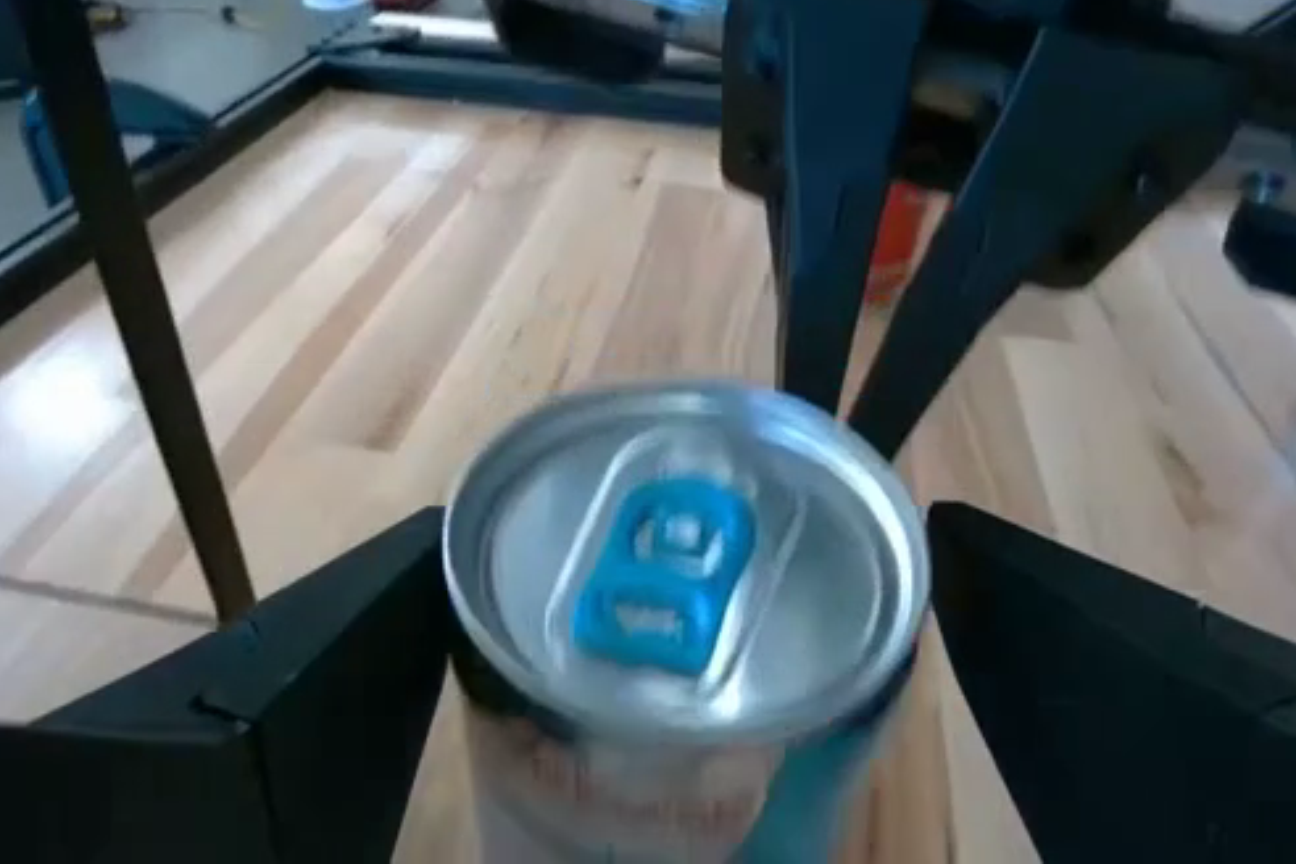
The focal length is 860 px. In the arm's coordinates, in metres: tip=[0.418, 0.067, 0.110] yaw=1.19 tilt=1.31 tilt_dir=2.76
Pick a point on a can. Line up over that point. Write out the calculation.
Can: at (683, 551)
Where the gripper would land: (700, 546)
Offset right in the image ≈ -0.003 m
Offset up in the image ≈ -0.012 m
Image right, in the arm's axes = (cos(yaw), sin(yaw)) = (cos(1.19), sin(1.19)) = (0.372, 0.928)
Image up, in the arm's axes = (-sin(yaw), cos(yaw)) = (-0.928, 0.372)
Move = offset right × image right + offset up × image up = -0.003 × (0.372, 0.928) + (-0.012) × (-0.928, 0.372) = (0.010, -0.007) m
Goal = tip + move = (0.418, 0.067) + (0.010, -0.007) = (0.428, 0.060) m
Length of the move = √(0.010² + (-0.007)²) = 0.012 m
Lined up already (within 0.02 m)? 0.012 < 0.02, so yes
